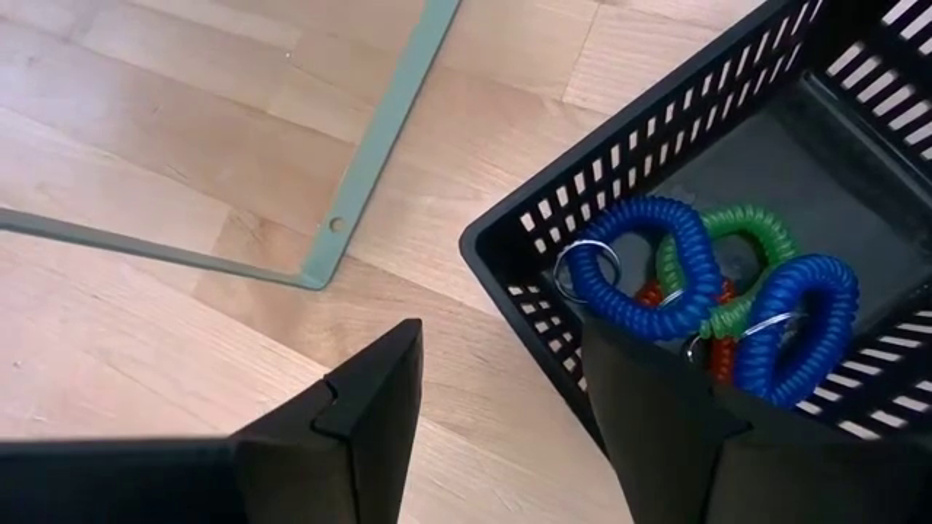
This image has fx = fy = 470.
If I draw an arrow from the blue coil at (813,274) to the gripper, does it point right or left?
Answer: left
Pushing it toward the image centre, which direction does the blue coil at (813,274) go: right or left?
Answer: left
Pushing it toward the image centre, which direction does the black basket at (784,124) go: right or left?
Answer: left
